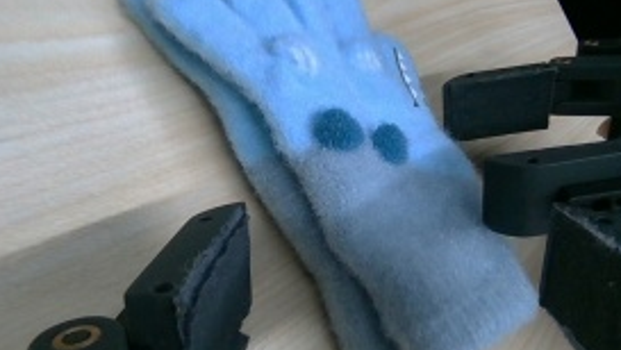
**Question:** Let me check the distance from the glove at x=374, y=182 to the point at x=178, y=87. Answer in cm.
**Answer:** about 5.4 centimeters

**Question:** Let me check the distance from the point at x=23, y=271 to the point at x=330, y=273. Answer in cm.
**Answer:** about 6.4 centimeters

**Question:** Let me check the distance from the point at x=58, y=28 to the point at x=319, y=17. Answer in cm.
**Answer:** about 6.8 centimeters

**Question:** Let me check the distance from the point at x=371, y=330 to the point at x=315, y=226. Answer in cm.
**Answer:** about 3.0 centimeters

